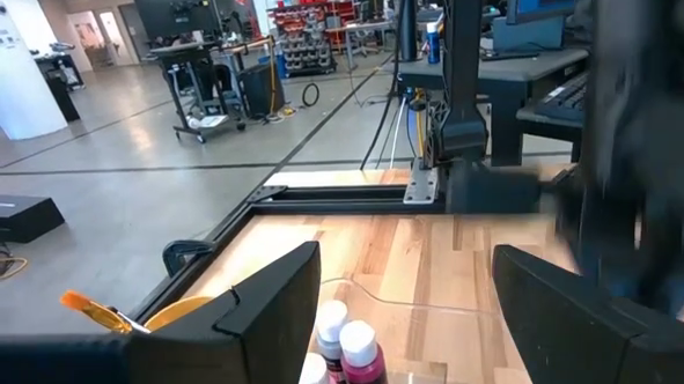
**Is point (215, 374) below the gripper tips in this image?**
Yes.

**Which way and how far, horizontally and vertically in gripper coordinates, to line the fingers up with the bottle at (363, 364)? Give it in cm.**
Shift 1.8 centimeters to the left and 16.0 centimeters down.

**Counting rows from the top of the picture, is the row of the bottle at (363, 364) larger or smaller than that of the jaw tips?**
The row number is larger for the bottle at (363, 364).

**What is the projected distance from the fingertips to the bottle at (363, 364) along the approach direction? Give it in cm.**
12.1 centimeters in the pointing direction.

